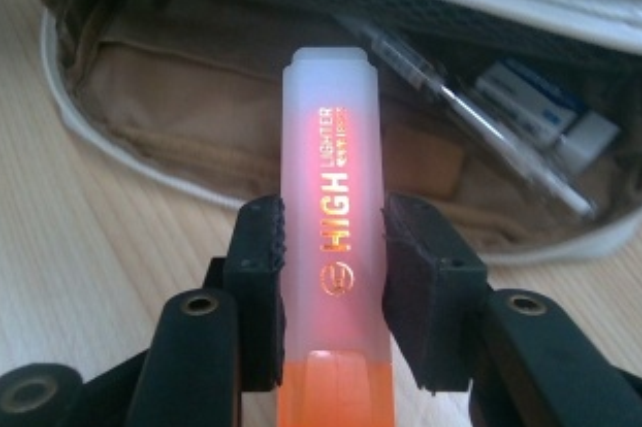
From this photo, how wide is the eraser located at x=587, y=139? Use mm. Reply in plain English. In reality, the eraser located at x=587, y=139 is 11 mm wide.
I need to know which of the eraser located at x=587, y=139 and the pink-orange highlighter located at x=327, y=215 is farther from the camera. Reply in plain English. Of the pair the eraser located at x=587, y=139 and the pink-orange highlighter located at x=327, y=215, the one farther out is the eraser.
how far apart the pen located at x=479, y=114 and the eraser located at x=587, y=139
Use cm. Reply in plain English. A straight line from the pen located at x=479, y=114 to the eraser located at x=587, y=139 would be 3.3 cm long.
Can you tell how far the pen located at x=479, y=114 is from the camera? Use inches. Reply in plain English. The pen located at x=479, y=114 appears at a camera distance of 5.6 in.
